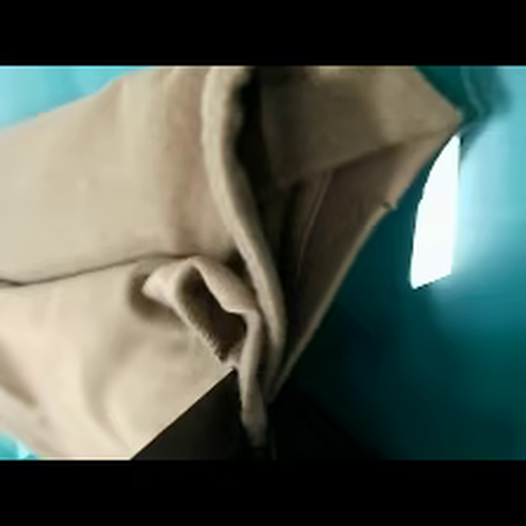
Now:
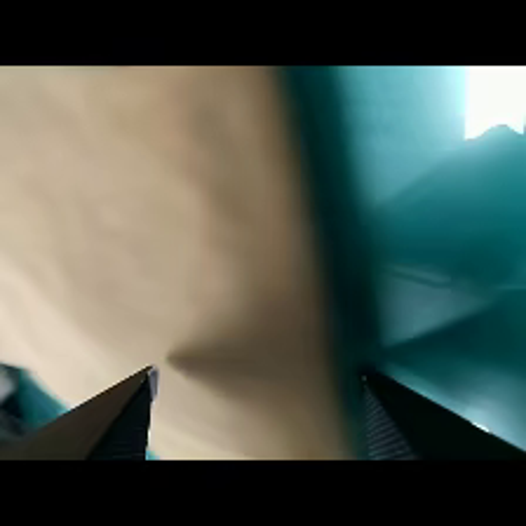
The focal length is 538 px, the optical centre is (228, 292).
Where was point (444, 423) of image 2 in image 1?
on the gripper
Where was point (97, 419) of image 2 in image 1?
on the gripper
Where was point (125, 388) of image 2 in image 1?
on the gripper
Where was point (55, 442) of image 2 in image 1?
on the gripper
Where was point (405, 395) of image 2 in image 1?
on the gripper
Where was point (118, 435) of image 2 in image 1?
on the gripper
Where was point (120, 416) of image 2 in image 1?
on the gripper
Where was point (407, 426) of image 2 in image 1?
on the gripper
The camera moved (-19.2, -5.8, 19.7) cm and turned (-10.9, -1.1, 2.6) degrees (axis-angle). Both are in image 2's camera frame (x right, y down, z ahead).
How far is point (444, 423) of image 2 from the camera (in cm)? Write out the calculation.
Match in image 1: it moves with the camera, so can't triangulate
Estimated depth ~ 14.3 cm
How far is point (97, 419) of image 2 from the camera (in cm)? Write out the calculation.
Match in image 1: it moves with the camera, so can't triangulate
Estimated depth ~ 15.0 cm
